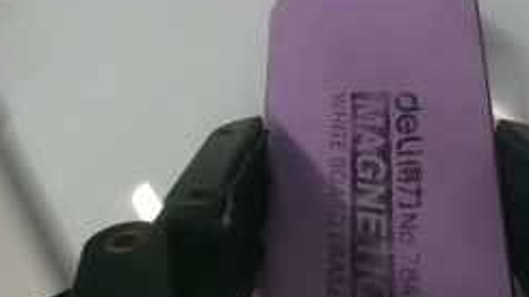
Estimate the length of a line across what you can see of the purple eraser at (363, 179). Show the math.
Actual size ~ 4.1 cm
Edges: (274, 179), (497, 179)
Size in the image = 497 - 274 = 223 px
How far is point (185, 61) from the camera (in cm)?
15.7
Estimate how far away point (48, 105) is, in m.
0.164
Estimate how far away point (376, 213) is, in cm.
8.4
